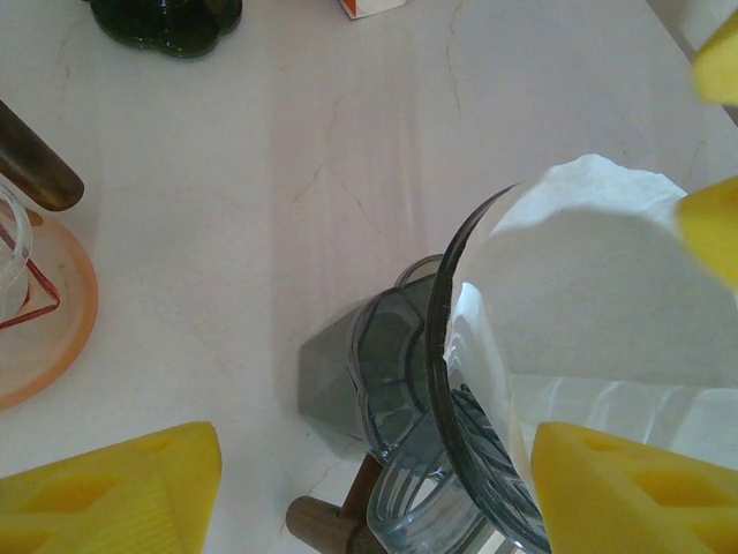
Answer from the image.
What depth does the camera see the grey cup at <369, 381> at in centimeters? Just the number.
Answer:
17.4
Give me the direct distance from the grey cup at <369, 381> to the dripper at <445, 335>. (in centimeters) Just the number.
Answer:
7.7
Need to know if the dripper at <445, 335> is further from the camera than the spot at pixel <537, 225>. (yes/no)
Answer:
No
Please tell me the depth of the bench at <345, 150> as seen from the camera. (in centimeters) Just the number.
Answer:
31.4
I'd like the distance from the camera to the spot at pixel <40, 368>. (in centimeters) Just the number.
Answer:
21.7
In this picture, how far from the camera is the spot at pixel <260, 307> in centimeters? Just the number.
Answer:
26.6
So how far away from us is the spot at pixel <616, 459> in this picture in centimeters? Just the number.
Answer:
7.3
